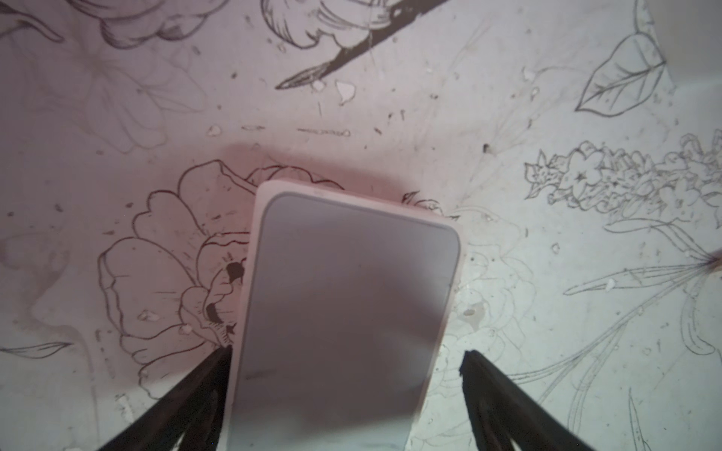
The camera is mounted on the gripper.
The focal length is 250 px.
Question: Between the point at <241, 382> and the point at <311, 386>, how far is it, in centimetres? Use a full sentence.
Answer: The actual distance between the point at <311, 386> and the point at <241, 382> is close to 2.2 cm.

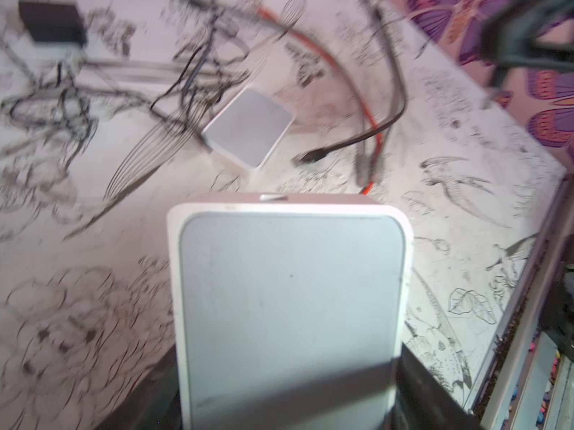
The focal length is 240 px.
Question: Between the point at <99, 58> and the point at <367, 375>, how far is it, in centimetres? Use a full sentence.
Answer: The actual distance between the point at <367, 375> and the point at <99, 58> is close to 37.6 cm.

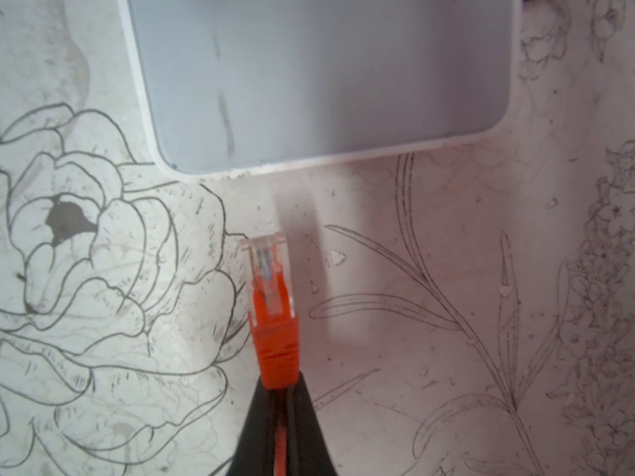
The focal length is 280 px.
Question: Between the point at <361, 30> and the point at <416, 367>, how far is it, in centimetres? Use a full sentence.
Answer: The actual distance between the point at <416, 367> and the point at <361, 30> is close to 12.1 cm.

